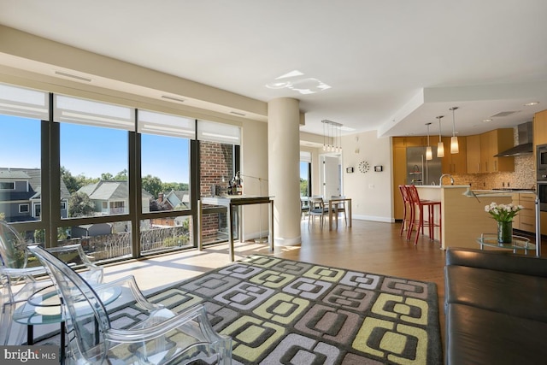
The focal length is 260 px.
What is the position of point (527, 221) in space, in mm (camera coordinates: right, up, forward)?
(5413, -837, 5590)

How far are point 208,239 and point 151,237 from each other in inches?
43.3

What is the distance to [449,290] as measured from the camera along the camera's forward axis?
5.86 ft

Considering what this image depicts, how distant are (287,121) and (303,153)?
4.15 m

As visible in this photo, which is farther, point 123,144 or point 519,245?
point 123,144

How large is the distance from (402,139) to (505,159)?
2.48 meters

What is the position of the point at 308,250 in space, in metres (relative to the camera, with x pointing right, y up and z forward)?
(0.61, -1.20, 4.65)

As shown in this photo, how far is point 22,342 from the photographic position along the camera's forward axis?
195cm

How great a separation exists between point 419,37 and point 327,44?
1.02m

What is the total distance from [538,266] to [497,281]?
1.49 feet

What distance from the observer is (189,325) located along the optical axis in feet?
4.61

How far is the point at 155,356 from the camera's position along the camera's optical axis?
1.32m

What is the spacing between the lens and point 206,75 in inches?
160

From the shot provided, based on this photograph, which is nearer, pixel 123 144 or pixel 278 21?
pixel 278 21

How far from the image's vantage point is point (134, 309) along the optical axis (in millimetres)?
2490

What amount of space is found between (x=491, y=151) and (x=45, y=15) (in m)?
9.16

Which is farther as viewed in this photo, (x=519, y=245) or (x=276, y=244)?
(x=276, y=244)

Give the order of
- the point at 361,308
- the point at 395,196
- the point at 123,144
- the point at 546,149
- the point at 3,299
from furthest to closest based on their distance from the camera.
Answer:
the point at 395,196
the point at 546,149
the point at 123,144
the point at 361,308
the point at 3,299

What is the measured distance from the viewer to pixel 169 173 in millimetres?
4734

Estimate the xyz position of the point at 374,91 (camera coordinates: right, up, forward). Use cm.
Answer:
(184, 165, 478)

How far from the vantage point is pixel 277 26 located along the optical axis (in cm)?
277

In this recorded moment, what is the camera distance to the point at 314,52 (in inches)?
131

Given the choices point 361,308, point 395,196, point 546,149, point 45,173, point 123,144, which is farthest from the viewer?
point 395,196
